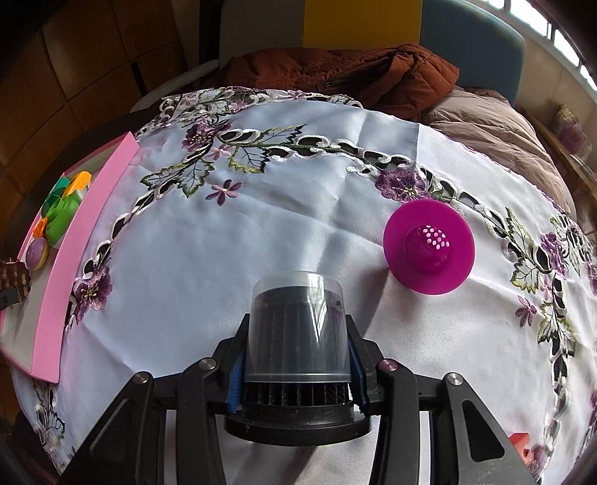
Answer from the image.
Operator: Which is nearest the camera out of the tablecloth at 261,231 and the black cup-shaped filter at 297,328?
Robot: Should be the black cup-shaped filter.
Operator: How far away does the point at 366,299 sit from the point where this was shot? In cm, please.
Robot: Roughly 12.6 cm.
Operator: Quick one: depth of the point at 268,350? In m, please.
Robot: 0.078 m or so.
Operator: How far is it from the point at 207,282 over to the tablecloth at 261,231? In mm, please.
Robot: approx 48 mm
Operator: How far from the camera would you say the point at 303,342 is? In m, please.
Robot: The camera is 0.077 m from the point at 303,342.
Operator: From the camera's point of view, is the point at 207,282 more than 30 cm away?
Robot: Nope.
